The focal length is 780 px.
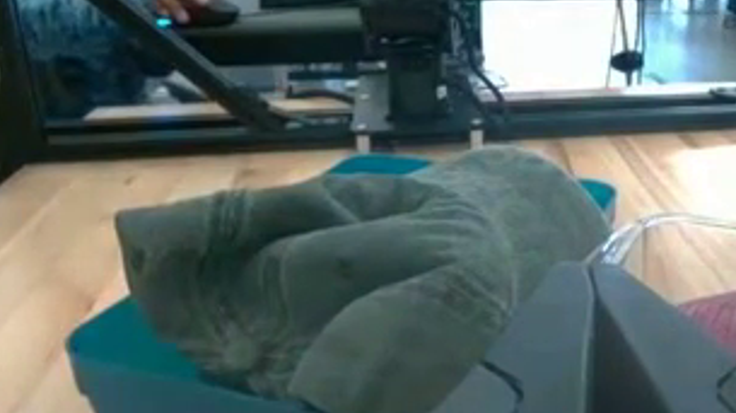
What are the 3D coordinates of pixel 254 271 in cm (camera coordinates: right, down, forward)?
(-4.6, 2.7, 34.8)

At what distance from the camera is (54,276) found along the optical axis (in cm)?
56.9

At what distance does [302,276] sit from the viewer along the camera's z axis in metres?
0.330

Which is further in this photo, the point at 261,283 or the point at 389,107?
the point at 389,107

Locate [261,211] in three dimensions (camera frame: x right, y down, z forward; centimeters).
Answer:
(-4.3, 0.1, 35.0)

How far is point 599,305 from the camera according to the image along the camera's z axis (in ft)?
0.286

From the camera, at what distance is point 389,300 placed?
285 mm

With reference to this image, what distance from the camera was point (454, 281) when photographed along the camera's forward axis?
0.287m

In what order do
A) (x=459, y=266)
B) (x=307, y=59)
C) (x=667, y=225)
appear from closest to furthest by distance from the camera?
(x=459, y=266) < (x=667, y=225) < (x=307, y=59)

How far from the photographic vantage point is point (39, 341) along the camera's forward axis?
491 millimetres

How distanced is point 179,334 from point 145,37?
47.2 cm

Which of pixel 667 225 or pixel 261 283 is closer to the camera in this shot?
pixel 261 283

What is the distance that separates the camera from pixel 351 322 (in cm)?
28.7

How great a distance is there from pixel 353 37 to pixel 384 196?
28.84 inches

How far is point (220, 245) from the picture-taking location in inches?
13.54

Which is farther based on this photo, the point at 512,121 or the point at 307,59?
the point at 307,59

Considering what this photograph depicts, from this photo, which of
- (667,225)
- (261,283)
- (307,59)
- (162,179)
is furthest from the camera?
(307,59)

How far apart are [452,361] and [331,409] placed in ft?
0.150

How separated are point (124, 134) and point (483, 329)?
1.959 feet

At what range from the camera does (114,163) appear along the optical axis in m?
0.778

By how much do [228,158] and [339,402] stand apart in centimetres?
50.9

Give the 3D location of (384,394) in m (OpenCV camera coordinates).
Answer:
(0.007, 0.066, 0.282)

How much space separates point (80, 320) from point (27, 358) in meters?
0.041
